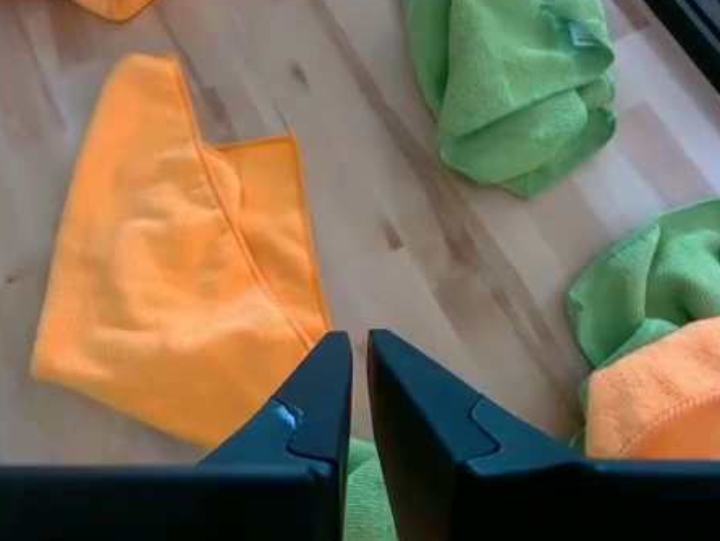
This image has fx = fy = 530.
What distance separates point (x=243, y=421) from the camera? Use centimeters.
30.6 cm
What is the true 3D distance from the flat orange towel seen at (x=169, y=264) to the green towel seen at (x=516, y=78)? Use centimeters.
25.7 cm
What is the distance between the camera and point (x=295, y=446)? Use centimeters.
6.1 cm
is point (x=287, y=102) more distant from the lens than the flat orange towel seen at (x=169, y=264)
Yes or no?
Yes
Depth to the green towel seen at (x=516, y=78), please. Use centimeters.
35.3 cm
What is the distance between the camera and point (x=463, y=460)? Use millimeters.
61 mm
